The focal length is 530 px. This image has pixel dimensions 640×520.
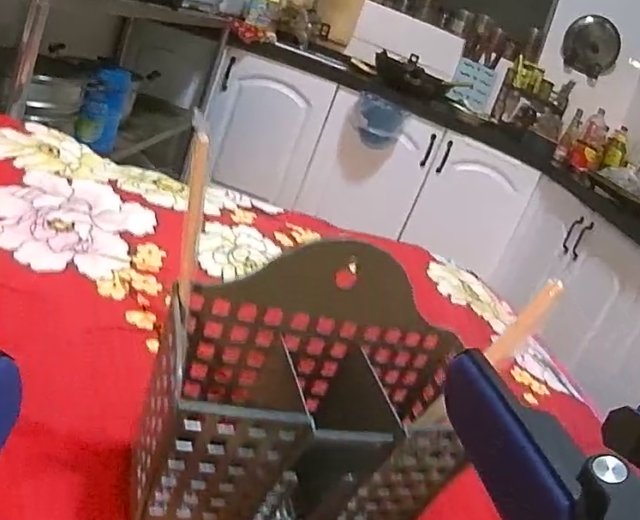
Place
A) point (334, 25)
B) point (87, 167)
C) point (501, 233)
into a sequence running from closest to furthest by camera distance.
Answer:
point (87, 167) → point (501, 233) → point (334, 25)

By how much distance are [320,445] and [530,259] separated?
5.530 feet

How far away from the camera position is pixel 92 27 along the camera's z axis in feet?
4.880

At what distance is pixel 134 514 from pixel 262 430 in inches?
3.52

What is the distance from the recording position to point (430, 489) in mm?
289

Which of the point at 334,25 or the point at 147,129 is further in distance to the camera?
the point at 334,25

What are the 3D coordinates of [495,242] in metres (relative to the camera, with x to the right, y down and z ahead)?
(0.673, -0.058, 1.941)

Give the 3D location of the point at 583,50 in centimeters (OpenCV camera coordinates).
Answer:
(126.2, -91.7, 210.3)

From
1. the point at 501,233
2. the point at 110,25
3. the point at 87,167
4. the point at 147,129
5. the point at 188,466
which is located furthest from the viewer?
the point at 501,233

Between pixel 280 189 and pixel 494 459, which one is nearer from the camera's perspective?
pixel 494 459

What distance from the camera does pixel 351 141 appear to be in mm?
1832

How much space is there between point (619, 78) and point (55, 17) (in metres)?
2.370

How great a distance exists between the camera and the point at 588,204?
146.3cm

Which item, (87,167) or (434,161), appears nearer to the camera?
(87,167)

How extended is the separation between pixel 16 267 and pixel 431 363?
1.070ft

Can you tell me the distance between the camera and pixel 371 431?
0.265 metres

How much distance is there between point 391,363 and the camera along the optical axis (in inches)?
12.53

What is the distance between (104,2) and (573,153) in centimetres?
189.0

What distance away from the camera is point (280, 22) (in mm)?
2046

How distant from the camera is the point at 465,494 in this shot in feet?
1.168

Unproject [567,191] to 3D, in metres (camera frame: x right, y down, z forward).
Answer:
(0.836, -0.208, 1.622)

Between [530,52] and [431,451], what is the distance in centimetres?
236.4

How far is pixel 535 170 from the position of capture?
1834 millimetres
